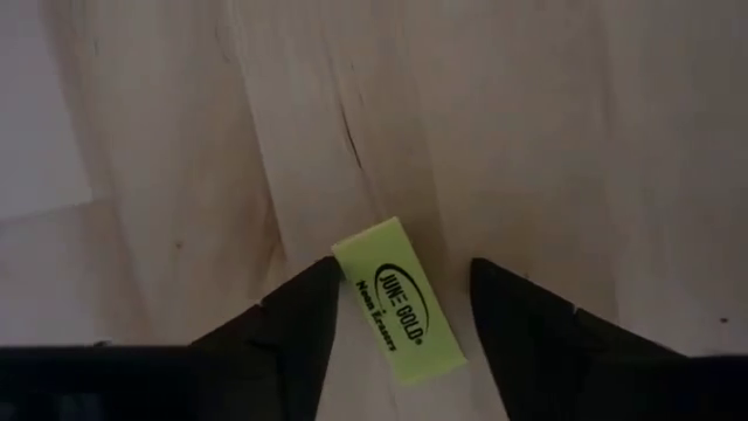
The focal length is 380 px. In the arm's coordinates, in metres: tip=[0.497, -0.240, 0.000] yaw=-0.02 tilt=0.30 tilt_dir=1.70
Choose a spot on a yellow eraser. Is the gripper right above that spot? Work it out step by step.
Yellow eraser: at (397, 301)
Spot straight below the gripper: (411, 279)
Error right in the image ≈ -0.004 m
Error up in the image ≈ -0.005 m
Image right, in the arm's axes = (cos(yaw), sin(yaw)) = (cos(-0.02), sin(-0.02)) = (1.000, -0.020)
Image up, in the arm's axes = (-sin(yaw), cos(yaw)) = (0.020, 1.000)
Move = error right × image right + error up × image up = -0.004 × (1.000, -0.020) + (-0.005) × (0.020, 1.000) = (-0.004, -0.005) m
New position = tip + move = (0.497, -0.240) + (-0.004, -0.005) = (0.493, -0.245) m
Distance to move = √((-0.004)² + (-0.005)²) = 0.006 m
Lined up (within 0.02 m)? 0.006 < 0.02, so yes
